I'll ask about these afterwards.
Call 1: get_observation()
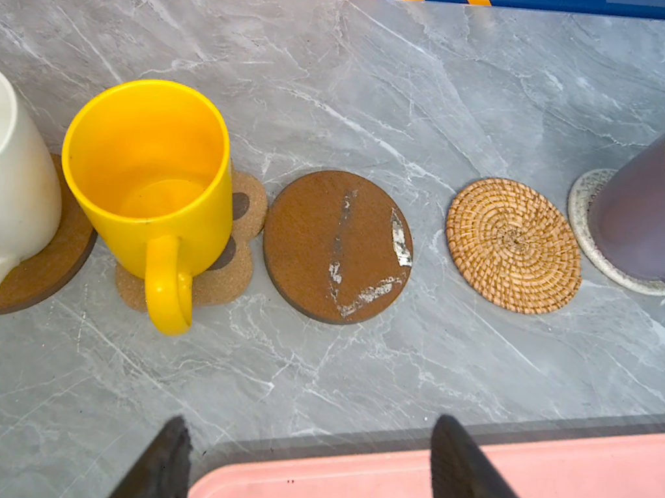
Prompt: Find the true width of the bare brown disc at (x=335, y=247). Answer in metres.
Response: 0.108 meters

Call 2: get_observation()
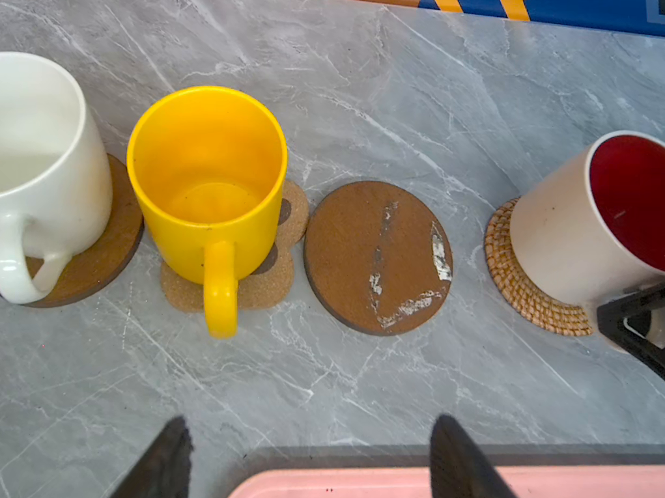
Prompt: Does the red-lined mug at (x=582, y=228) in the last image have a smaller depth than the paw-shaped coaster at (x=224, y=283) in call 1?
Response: yes

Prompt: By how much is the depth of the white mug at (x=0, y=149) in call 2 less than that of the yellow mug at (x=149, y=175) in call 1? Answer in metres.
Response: 0.041 meters

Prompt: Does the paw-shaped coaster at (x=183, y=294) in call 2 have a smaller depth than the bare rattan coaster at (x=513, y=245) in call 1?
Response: yes

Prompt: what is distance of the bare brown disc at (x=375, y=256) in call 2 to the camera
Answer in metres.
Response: 0.315 meters

